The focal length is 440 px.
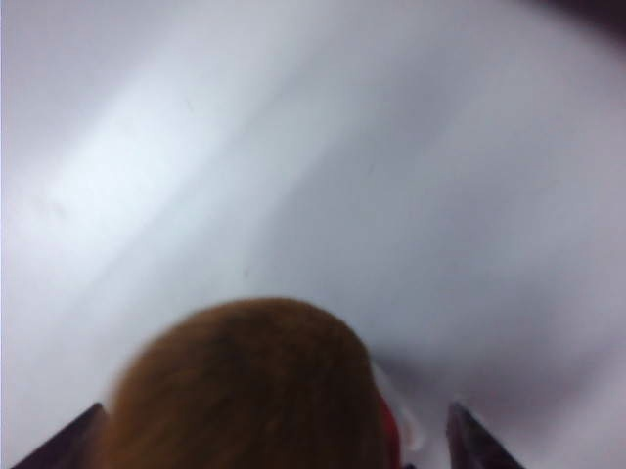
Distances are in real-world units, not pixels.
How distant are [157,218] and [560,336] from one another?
16.3 centimetres

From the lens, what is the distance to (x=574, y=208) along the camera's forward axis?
160mm

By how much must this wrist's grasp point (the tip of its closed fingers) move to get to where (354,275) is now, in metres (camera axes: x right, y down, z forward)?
(0.023, -0.021, 0.077)

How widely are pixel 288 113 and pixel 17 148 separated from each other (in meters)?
0.128

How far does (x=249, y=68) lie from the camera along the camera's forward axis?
0.186 metres

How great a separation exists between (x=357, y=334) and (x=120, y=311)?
0.101 metres

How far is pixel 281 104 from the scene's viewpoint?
18.2 centimetres

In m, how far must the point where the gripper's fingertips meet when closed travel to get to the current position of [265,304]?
0.084

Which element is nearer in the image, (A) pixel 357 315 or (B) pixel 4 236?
(A) pixel 357 315

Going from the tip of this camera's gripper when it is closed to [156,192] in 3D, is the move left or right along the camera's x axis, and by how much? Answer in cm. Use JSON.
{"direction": "left", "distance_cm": 6.0}

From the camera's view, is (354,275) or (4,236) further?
(4,236)

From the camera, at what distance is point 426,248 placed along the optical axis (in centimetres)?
16.8

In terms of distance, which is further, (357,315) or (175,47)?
(175,47)

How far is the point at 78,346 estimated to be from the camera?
0.192m

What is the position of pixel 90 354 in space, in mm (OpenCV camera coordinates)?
(-97, 52, 190)

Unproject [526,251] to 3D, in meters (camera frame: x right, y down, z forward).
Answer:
(0.075, 0.007, 0.162)

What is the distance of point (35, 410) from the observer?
0.633 ft

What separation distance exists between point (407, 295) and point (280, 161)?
7.3 cm

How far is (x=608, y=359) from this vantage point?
155 millimetres

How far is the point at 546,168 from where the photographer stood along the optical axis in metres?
0.162

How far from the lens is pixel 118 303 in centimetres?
19.0

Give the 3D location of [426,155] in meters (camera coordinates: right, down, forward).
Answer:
(0.041, -0.030, 0.170)

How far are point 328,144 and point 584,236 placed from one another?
0.100 meters

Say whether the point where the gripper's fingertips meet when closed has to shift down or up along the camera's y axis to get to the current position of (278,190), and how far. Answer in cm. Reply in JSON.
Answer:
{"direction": "up", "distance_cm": 5.5}

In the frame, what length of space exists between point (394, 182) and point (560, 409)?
0.329 feet
